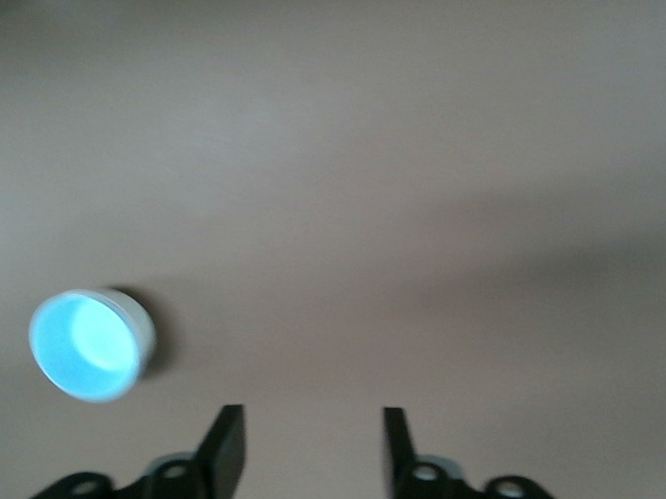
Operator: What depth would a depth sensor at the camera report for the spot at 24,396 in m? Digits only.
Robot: 0.599
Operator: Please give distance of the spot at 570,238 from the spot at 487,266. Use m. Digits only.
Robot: 0.085
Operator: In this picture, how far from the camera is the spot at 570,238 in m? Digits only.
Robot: 0.465
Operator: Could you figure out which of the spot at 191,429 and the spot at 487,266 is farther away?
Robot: spot at 191,429
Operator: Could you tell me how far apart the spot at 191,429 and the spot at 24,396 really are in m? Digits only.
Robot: 0.221
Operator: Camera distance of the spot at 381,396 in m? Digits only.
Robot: 0.532
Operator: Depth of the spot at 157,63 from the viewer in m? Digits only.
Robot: 0.494
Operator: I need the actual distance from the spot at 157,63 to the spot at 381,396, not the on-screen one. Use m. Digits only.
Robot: 0.433
